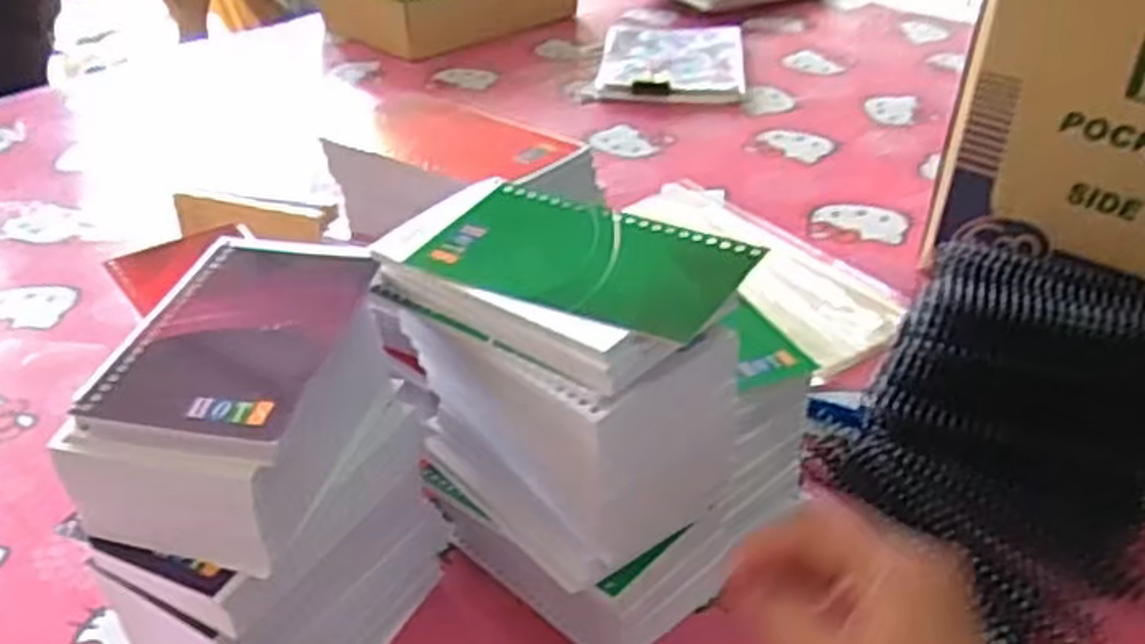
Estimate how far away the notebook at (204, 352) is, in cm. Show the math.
Edges: (70, 413), (375, 263)
Actual size: about 13.9 cm
Apparent size = sqrt((375 - 70)^2 + (413 - 263)^2) = 340 px
Focal length: about 970 px
Distance from the camera = focal length * actual size / apparent size = 970 * 13.9 / 340 = 39.7 cm
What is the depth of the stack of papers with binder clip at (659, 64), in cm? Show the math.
Edges: (598, 64), (745, 65)
Actual size: about 17.2 cm
Apparent size = sqrt((745 - 598)^2 + (65 - 64)^2) = 147 px
Distance from the camera = focal length * actual size / apparent size = 970 * 17.2 / 147 = 113.5 cm
